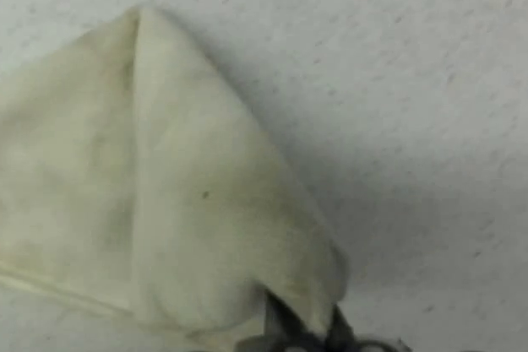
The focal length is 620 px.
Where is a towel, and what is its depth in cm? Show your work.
Location: (35, 170)
Edge pixels: (44, 293), (118, 16)
Size in pixels = sqrt((118 - 44)^2 + (293 - 16)^2) = 287 px
Real size: about 14.0 cm
Depth = focal length * real size / size in pixels = 620 * 14.0 / 287 = 30.2 cm
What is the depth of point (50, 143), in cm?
28.4
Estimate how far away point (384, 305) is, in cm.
32.7
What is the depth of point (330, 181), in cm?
29.8
